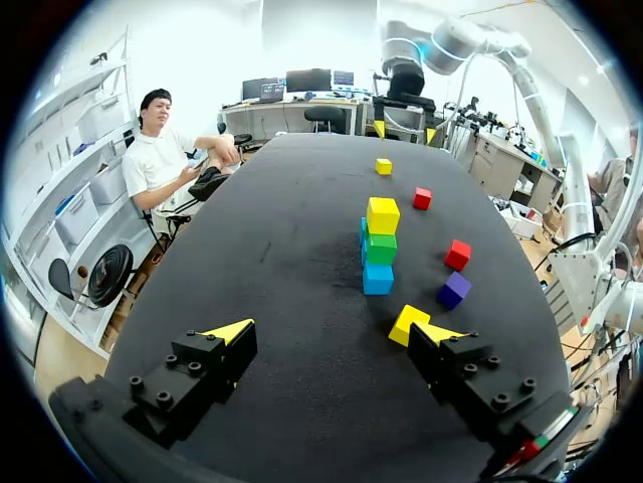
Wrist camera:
Vertical direction of the purple cube at (456, 289) from the yellow cube at (383, 213) in the frame: down
Given the location of the green cube at (380, 246), the move that brings the yellow cube at (383, 213) there in camera terms is 2 mm to the left, 34 mm down and 6 mm forward.
